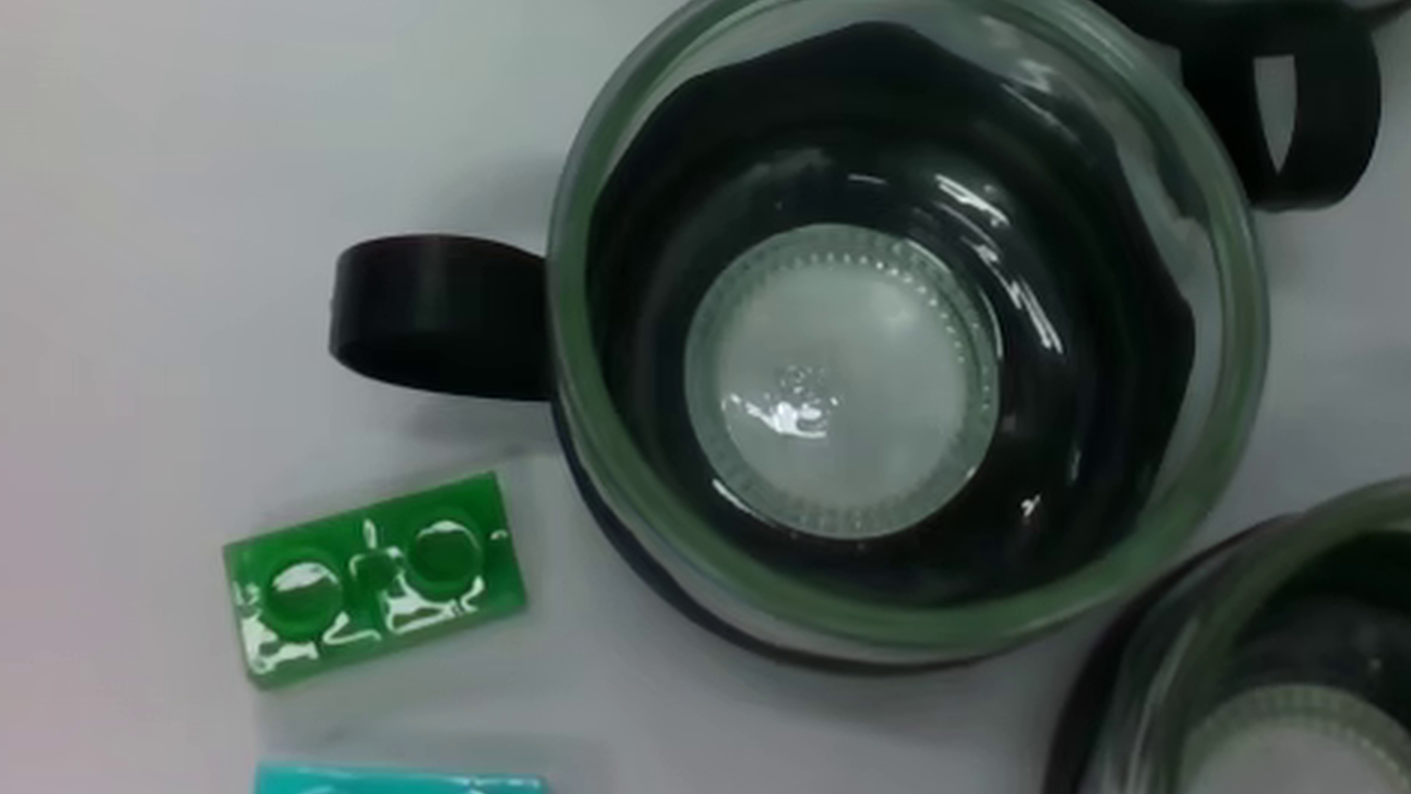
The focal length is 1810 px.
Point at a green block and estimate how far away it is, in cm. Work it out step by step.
Position in the image: (399, 573)
Opposite edges: (238, 619), (509, 543)
Size in the image = √((509 − 238)² + (619 − 543)²) = 281 px
Actual size ≈ 3.1 cm
Distance from the camera = focal length × actual size / size in the image = 1810 × 3.1 / 281 = 20.0 cm
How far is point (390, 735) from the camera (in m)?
0.209
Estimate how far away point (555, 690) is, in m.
0.213
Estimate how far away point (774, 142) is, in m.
0.223
